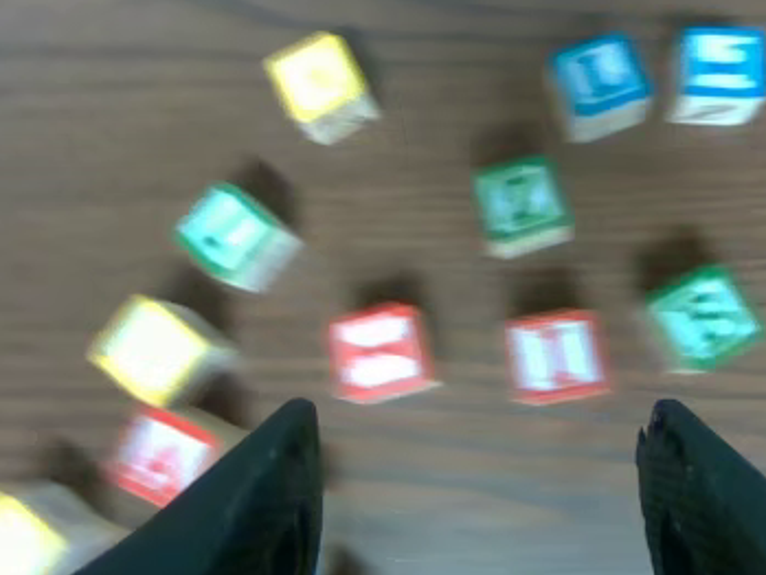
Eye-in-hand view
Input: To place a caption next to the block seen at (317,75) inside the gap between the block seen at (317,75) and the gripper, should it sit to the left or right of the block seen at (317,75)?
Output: Right.
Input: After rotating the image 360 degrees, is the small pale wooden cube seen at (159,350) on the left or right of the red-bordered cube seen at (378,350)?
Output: Left.
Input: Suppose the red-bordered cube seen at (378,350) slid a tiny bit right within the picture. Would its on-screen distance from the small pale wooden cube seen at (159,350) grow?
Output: Yes.
